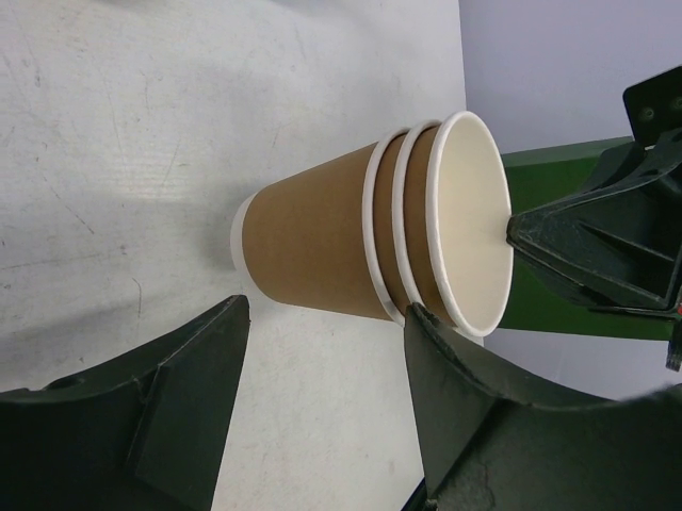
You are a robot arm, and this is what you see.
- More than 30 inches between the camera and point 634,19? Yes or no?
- No.
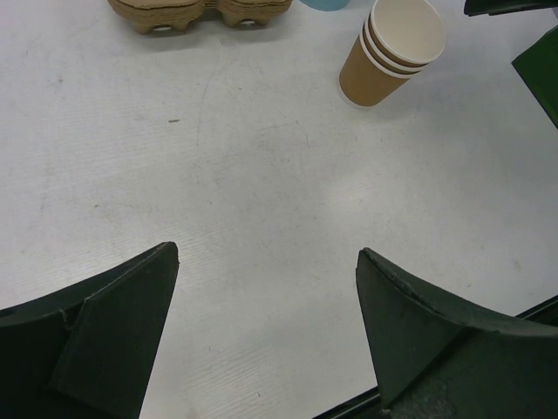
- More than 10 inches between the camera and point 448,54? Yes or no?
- Yes.
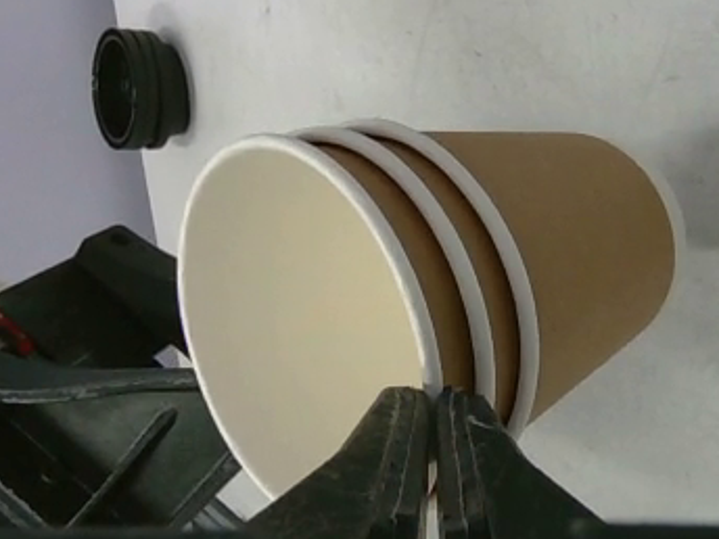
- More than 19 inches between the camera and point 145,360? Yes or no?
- No.
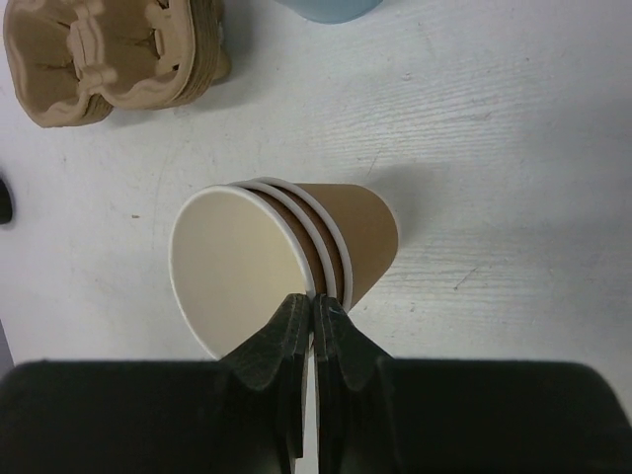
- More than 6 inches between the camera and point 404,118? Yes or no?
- Yes.
